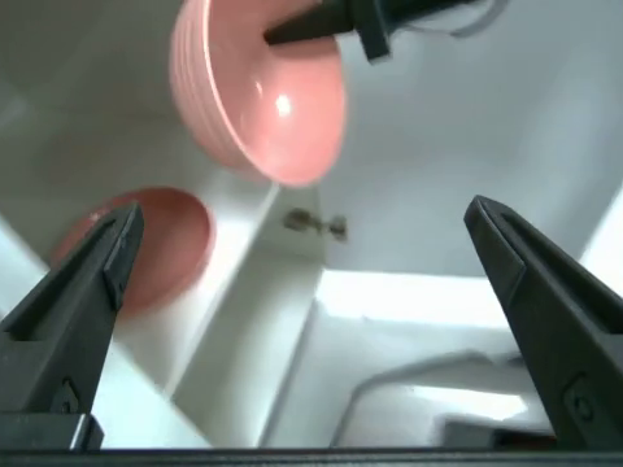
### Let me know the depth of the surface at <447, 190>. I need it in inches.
23.0 in.

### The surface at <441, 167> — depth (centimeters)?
56.2 cm.

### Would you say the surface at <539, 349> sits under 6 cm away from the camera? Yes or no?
No.

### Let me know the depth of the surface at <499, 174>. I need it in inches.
22.1 in.

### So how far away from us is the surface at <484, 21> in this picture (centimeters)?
43.5 cm.

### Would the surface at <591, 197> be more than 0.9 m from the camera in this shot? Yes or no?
No.

